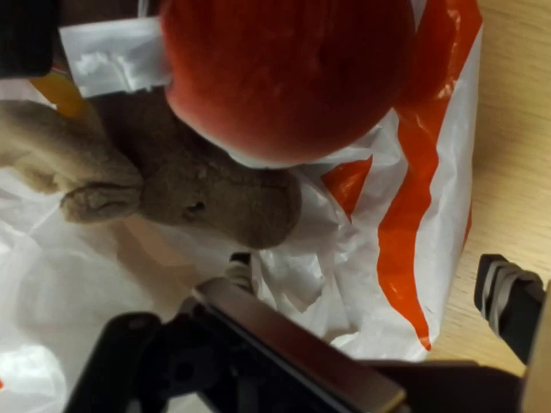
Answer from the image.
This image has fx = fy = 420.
What's the z-distance of the brown stuffed toy @ 215,195 from the camera in centimetres?
around 15.7 cm
Depth to the surface at 284,384, please. Use centimetres.
around 8.4 cm
Which of the surface at 144,289 and the surface at 364,42 is at the front, depth-wise?
the surface at 364,42
Which is nearer to the camera, would you say: the surface at 259,184 or the surface at 486,367?
the surface at 486,367
For this image, determine the depth of the surface at 164,277. Use centimetres.
around 16.2 cm
I want to know how far the surface at 399,176 is from the camera. Use centimetres.
around 18.6 cm
